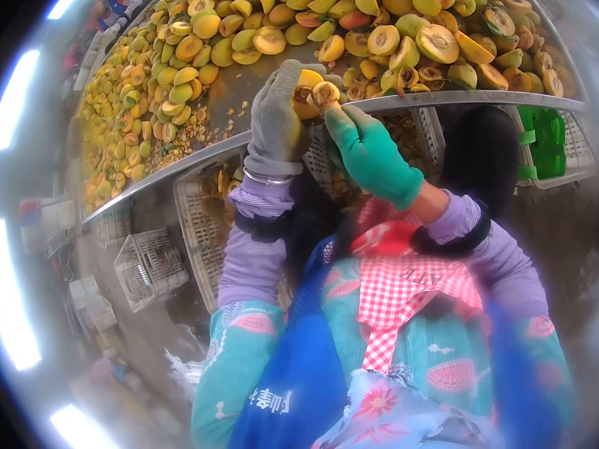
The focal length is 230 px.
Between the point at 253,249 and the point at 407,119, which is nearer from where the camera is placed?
the point at 253,249

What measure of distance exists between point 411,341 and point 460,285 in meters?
0.071

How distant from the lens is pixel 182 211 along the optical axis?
772 mm

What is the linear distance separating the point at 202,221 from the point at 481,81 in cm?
94.5

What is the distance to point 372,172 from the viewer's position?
0.679ft

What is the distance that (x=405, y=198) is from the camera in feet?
0.690

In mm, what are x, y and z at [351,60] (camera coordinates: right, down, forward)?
(86, -306, 340)

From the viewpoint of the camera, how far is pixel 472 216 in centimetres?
20.4

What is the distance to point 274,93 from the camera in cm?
20.7

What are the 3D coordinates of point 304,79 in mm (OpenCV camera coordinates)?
(1, -166, 227)

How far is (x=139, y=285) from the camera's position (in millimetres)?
1318

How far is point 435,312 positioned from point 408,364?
0.217ft

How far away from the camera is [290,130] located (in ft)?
0.758

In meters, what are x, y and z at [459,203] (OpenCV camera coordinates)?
(0.176, -0.024, 0.208)

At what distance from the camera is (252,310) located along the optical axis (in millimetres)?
265

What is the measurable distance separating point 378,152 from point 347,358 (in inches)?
7.72

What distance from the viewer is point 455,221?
0.207m

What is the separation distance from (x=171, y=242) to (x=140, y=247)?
0.235m

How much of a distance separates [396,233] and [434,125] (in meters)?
0.275
